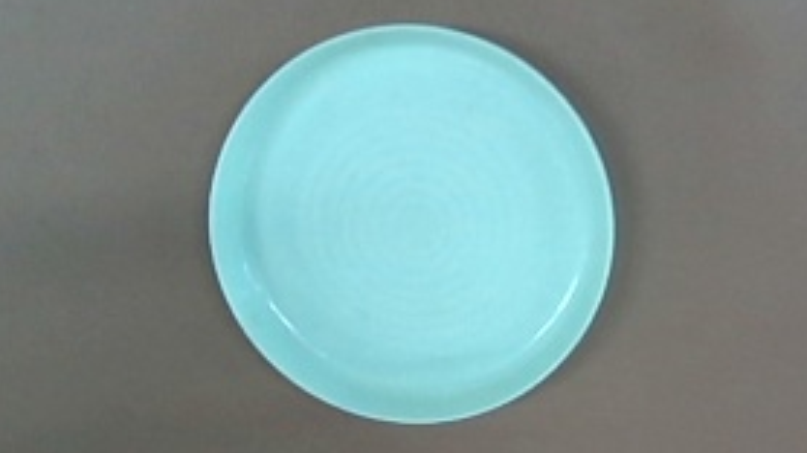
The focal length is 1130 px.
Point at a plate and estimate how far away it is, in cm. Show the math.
Position in the image: (413, 219)
Edges: (230, 132), (593, 314)
Size in pixels = √((593 - 230)² + (314 - 132)²) = 406 px
Real size ≈ 18.7 cm
Distance from the camera = focal length × real size / size in pixels = 1130 × 18.7 / 406 = 52.0 cm
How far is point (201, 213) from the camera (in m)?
0.526
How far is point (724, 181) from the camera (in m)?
0.523
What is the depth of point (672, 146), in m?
0.519
